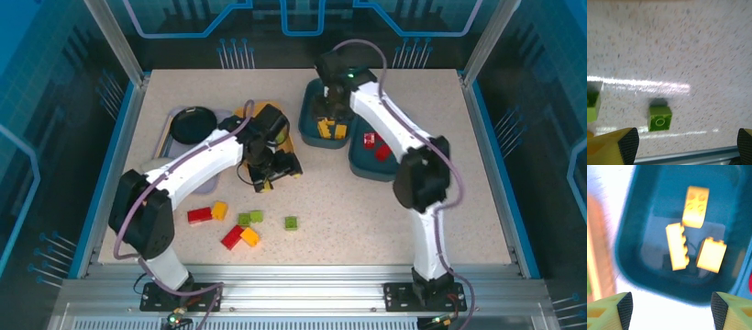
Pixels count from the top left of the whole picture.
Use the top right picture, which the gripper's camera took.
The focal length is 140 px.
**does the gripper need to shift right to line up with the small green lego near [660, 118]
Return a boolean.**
False

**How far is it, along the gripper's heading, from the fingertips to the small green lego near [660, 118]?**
Approx. 0.090 meters.

